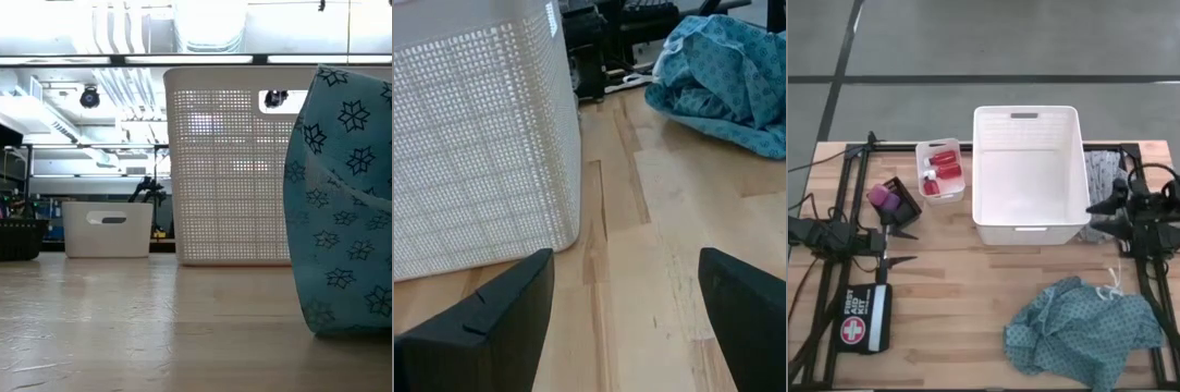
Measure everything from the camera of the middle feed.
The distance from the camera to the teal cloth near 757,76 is 37.1 centimeters.
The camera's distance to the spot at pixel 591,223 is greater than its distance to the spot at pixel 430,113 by 11.3 centimeters.
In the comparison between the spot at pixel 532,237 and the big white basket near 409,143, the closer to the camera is the big white basket near 409,143.
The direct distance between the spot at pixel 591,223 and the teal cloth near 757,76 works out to 23.5 centimeters.
